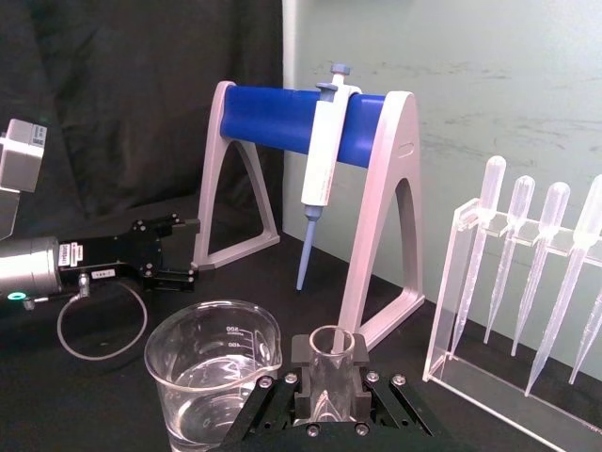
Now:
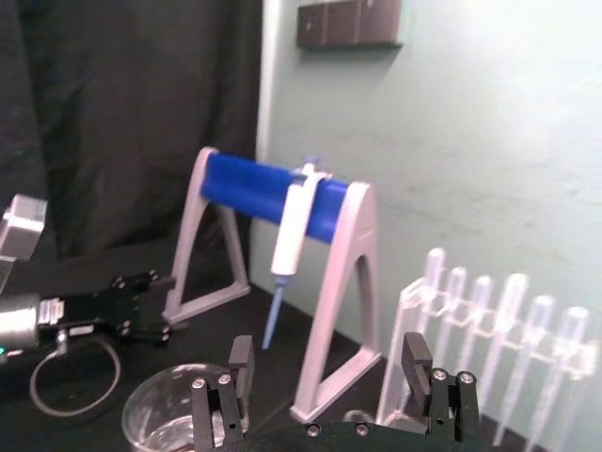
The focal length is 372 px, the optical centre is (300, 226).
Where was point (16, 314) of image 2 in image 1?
[33, 256]
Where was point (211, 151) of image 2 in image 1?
[229, 83]
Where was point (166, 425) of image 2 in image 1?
[196, 366]
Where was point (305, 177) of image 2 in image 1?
[334, 89]
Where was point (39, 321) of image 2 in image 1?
[58, 264]
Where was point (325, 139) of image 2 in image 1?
[353, 78]
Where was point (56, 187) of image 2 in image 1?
[74, 147]
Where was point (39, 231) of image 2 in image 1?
[39, 157]
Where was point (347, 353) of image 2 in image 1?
[388, 296]
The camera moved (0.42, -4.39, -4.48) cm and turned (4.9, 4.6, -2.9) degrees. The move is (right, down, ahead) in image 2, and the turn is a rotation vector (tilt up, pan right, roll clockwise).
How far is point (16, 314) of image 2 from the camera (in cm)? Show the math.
In image 1: (33, 256)
Lens distortion: small
Without the rotation = (33, 256) rotated by (-4.9, -4.6, 2.9) degrees = (-20, 276)
Disparity in y = 276 - 314 = -38 px
Pixels from centre = 276 - 226 = 50 px
Depth = (focal length × move down - pixels from centre × move ahead) / disparity = (372 × (-4.39) - 50 × (-4.48)) / (-38) = (-1633.08 - (-224)) / (-38) = -1409.08 / (-38) = 37.1 cm
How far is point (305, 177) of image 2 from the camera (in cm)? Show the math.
In image 1: (334, 89)
Lens distortion: small
Without the rotation = (334, 89) rotated by (-4.9, -4.6, 2.9) degrees = (309, 126)
Disparity in y = 126 - 177 = -51 px
Pixels from centre = 126 - 226 = -100 px
Depth = (focal length × move down - pixels from centre × move ahead) / disparity = (372 × (-4.39) - (-100) × (-4.48)) / (-51) = (-1633.08 - 448) / (-51) = -2081.08 / (-51) = 40.8 cm
